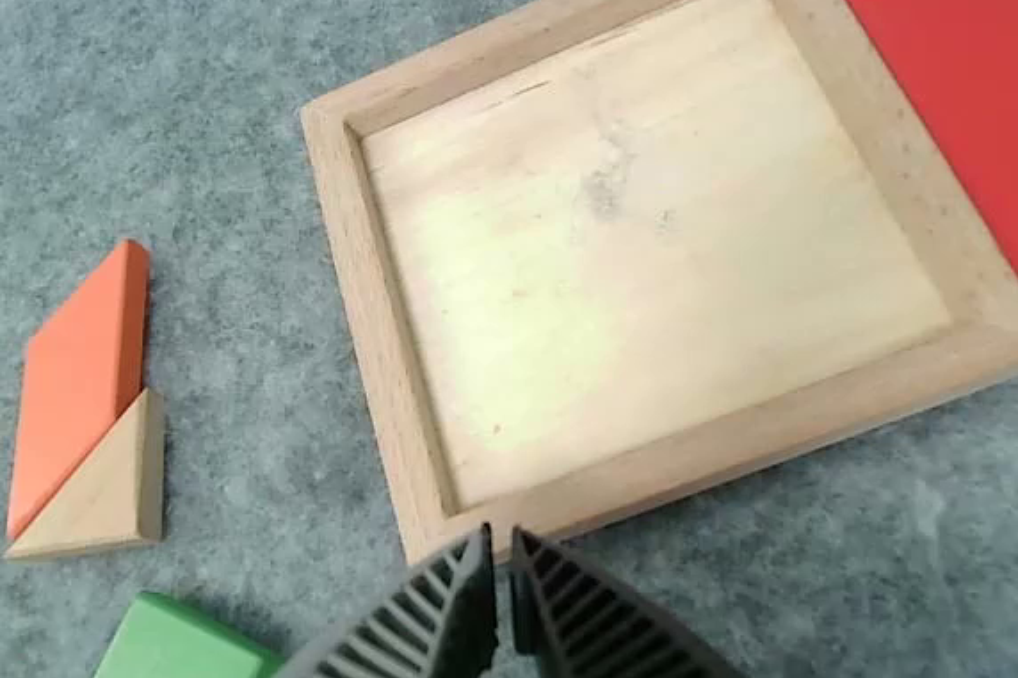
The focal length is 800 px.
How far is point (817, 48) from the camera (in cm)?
15.6
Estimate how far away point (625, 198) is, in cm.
16.6
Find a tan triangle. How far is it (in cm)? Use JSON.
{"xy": [109, 506], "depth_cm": 16.8}
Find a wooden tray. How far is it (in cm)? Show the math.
Location: (659, 244)
Endpoints: (355, 338), (927, 135)
Size in the image = √((927 - 355)² + (338 - 135)²) = 607 px
Physical size ≈ 11.7 cm
Depth = focal length · physical size / size in the image = 800 · 11.7 / 607 = 15.4 cm
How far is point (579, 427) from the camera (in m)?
0.155
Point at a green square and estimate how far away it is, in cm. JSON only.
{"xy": [175, 675], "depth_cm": 15.5}
